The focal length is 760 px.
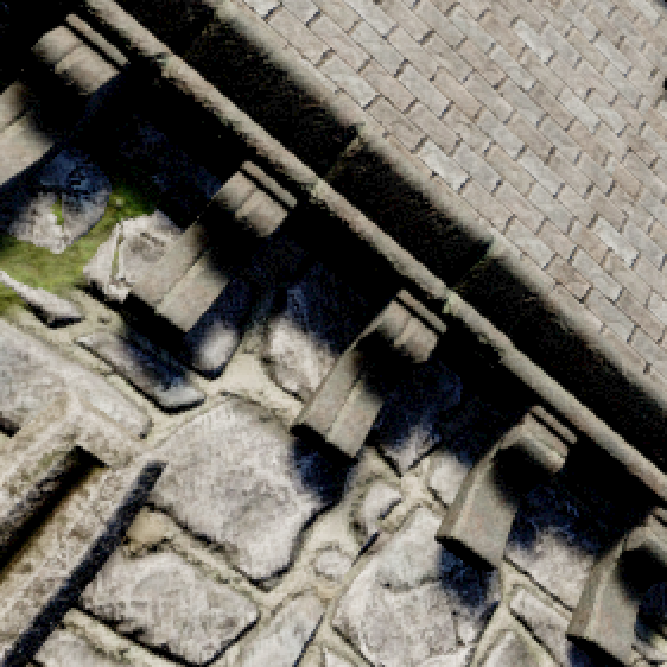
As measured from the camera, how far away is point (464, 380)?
4388 mm

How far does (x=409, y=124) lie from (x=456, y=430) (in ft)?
5.69

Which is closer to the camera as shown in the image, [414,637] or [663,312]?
[414,637]

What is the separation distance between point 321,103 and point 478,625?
9.41 feet

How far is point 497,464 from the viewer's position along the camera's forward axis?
4171 mm

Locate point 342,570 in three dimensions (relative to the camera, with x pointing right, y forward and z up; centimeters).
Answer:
(8, 390, -117)

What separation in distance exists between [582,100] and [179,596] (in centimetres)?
358

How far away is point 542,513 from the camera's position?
4398mm

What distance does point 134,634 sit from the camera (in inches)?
139

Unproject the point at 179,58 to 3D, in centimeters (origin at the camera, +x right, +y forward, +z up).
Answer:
(-72, 379, 135)

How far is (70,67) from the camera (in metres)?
3.60

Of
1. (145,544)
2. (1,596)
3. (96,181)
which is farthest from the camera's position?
(96,181)

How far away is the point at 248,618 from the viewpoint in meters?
3.70

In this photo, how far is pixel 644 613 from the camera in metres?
4.49

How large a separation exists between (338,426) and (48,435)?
1263 millimetres

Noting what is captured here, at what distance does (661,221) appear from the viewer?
181 inches

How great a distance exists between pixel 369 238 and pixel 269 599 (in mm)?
1795

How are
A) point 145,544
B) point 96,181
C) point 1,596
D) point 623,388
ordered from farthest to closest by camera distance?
point 623,388, point 96,181, point 145,544, point 1,596

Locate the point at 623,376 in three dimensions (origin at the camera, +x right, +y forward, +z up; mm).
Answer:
(1674, 4163, -242)

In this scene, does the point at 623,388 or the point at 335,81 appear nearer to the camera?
the point at 335,81

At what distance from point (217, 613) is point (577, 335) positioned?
2296mm

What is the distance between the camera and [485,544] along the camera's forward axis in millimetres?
4002

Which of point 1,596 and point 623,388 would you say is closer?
point 1,596
